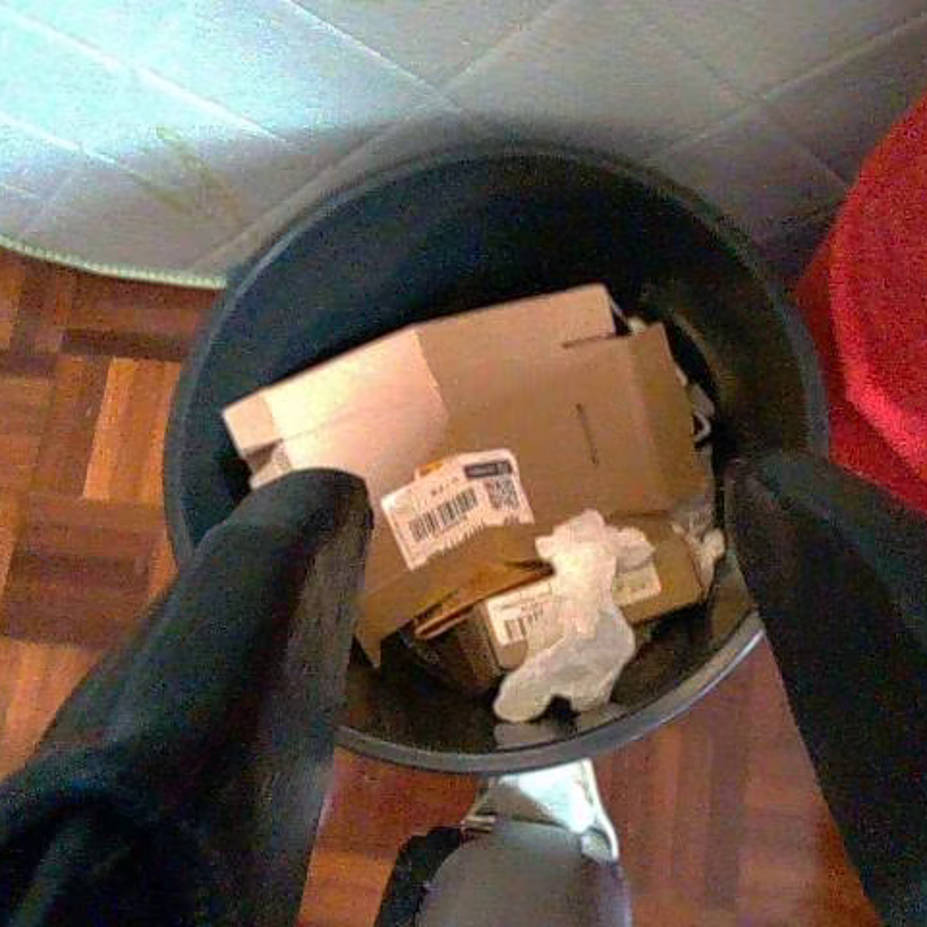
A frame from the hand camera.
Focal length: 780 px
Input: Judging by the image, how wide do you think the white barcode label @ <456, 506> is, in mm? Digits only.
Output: 48
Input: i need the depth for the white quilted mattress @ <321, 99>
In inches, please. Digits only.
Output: 15.1
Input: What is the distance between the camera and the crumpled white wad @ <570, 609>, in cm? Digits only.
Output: 40.6
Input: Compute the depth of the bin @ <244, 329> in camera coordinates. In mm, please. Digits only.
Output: 403
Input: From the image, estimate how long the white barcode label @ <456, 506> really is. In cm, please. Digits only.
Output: 7.8
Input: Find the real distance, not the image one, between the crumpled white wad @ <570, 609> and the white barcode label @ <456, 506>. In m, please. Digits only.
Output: 0.089
